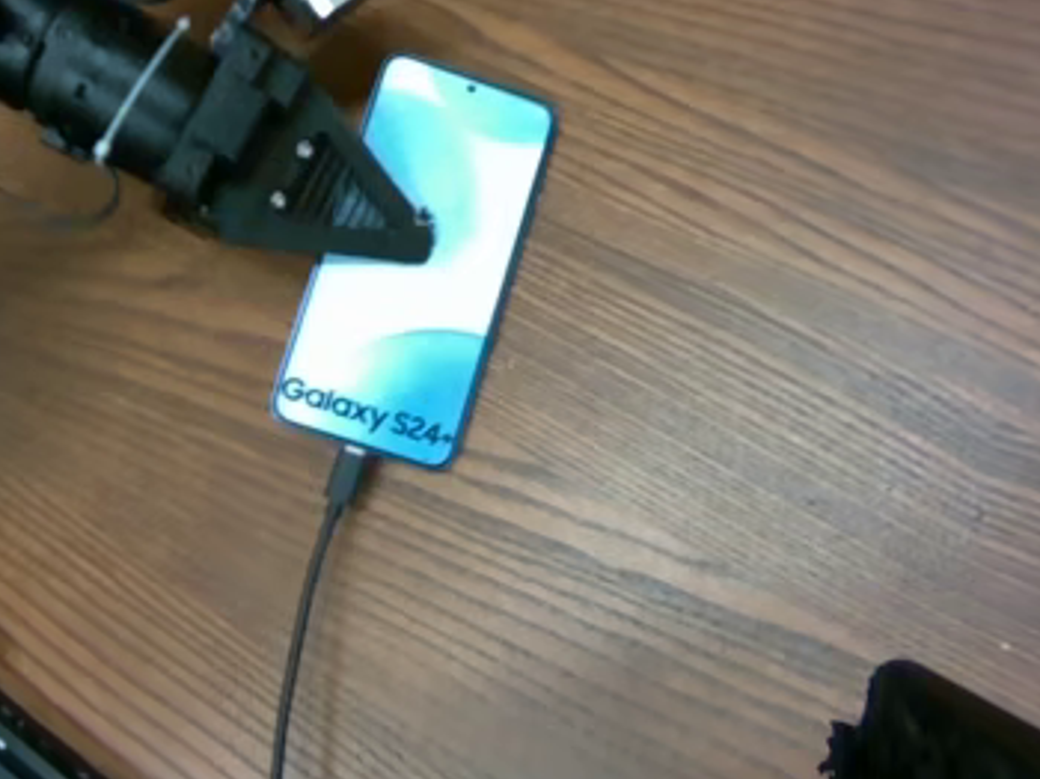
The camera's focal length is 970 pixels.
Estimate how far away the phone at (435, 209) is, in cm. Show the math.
Actual size ≈ 16.1 cm
Opposite edges: (357, 445), (478, 81)
Apparent size = √((478 - 357)² + (445 - 81)²) = 384 px
Distance from the camera = focal length × actual size / apparent size = 970 × 16.1 / 384 = 40.7 cm
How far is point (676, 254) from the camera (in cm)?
38.3
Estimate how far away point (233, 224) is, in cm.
35.0
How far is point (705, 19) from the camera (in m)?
0.398
